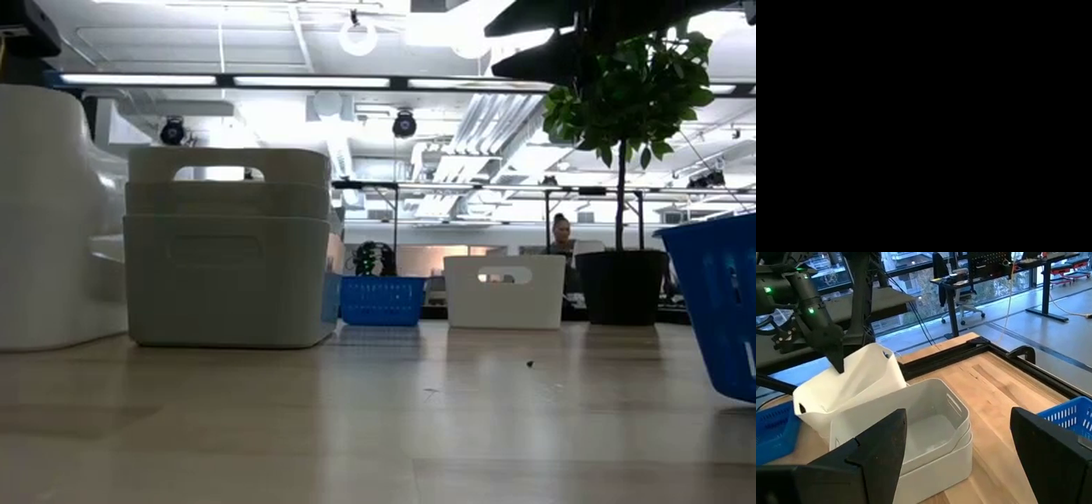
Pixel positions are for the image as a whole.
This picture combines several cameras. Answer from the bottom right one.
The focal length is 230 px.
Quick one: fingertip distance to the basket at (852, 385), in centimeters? roughly 44.6 cm
